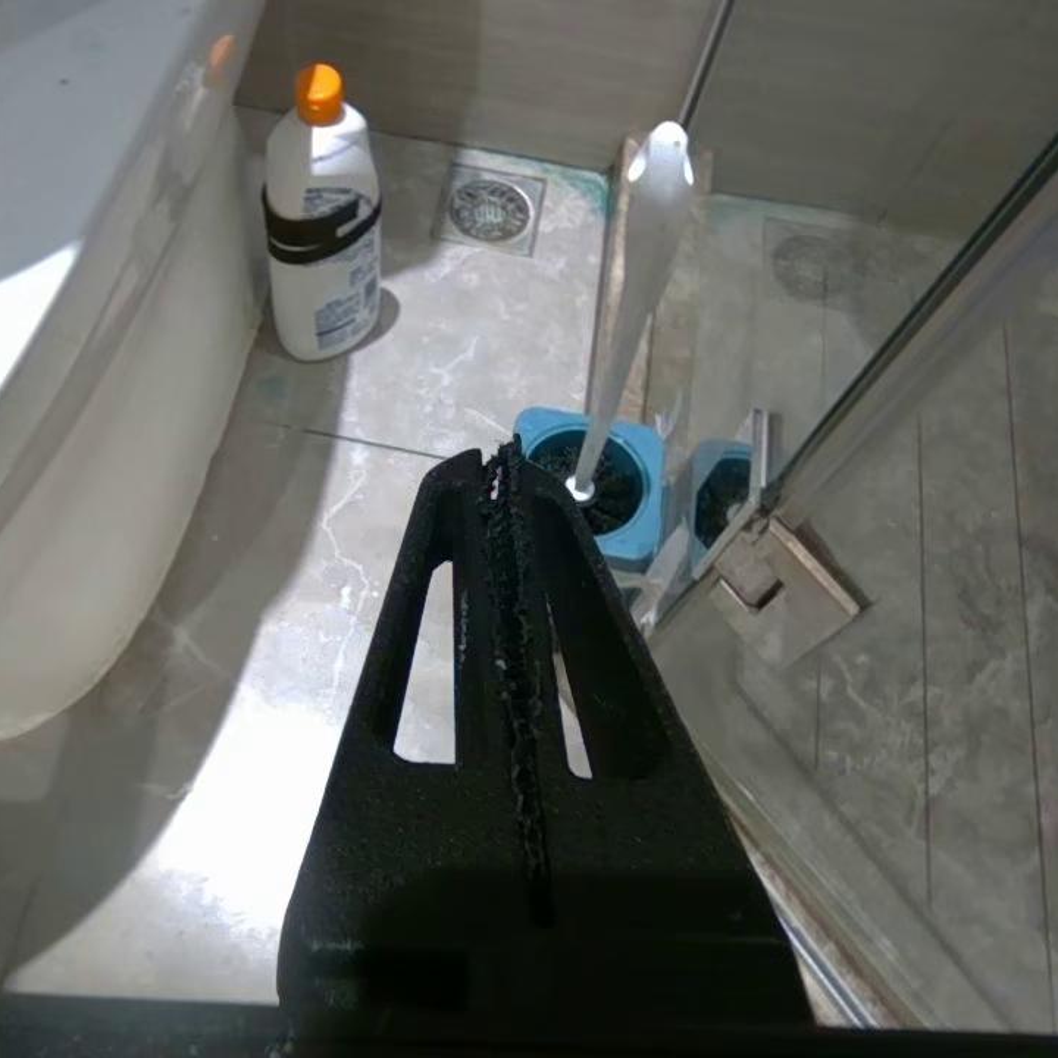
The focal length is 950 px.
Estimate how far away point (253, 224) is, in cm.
74.0
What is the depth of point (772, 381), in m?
0.43
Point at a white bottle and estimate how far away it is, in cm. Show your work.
Position in the image: (318, 159)
Opposite edges: (265, 212), (379, 212)
Apparent span = 379 - 265 = 114 px
Actual span ≈ 8.3 cm
Depth = focal length · actual span / apparent span = 950 · 8.3 / 114 = 69.2 cm
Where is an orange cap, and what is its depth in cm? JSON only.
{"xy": [318, 83], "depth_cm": 60.7}
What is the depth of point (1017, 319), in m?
0.27
